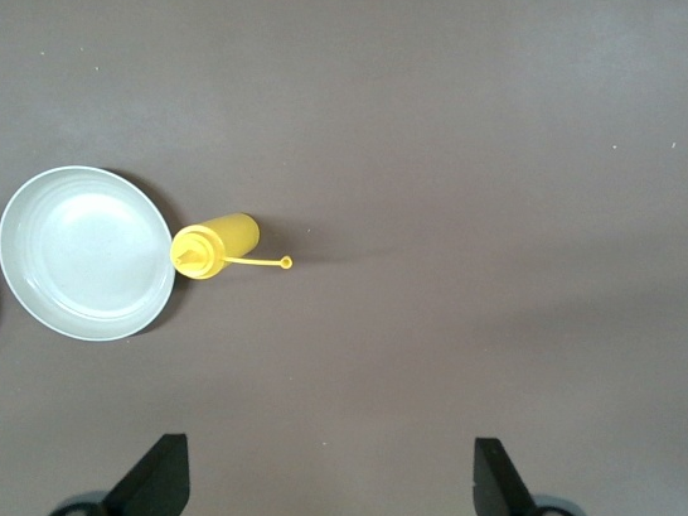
How far back from the lens is the point at [604, 357]? (in centimetres) Digits only. 56.7
How far does the point at [677, 353] sit from the point at [366, 385]? (in centimetres) Digits only. 37.8
So how far away from us is the point at [366, 385] in this picture? (in centimetres) Digits only. 59.1
depth of the point at [677, 353]
(in centimetres) Digits only. 56.2
From this vantage point, how far off is the point at [576, 61]? (in centimetres) Digits only. 50.9
How far is the point at [330, 70] from me, looking through this camera? (in centimetres) Digits only. 52.6
What is the distance between the camera and the point at [324, 361]? (in centimetres) Digits only. 58.8
